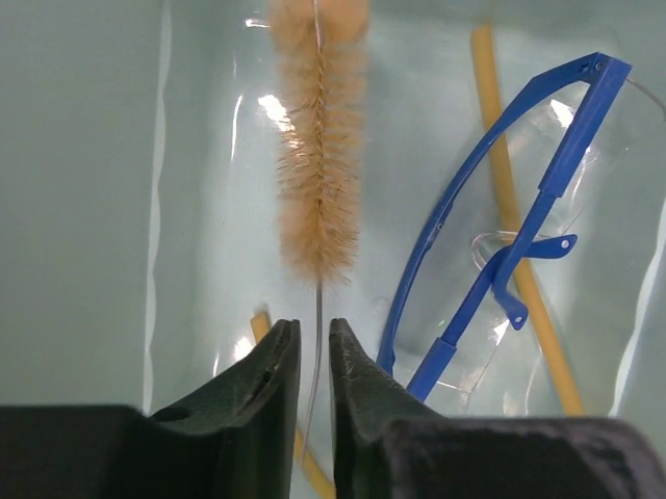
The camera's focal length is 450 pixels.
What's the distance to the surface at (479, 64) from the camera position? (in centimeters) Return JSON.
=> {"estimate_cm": 17.6}
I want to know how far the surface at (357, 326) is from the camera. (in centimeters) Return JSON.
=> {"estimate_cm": 20.2}
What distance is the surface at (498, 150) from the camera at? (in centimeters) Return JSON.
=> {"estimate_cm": 18.5}
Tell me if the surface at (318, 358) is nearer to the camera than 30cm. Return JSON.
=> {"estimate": true}
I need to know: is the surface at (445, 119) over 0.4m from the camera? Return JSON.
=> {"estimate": false}
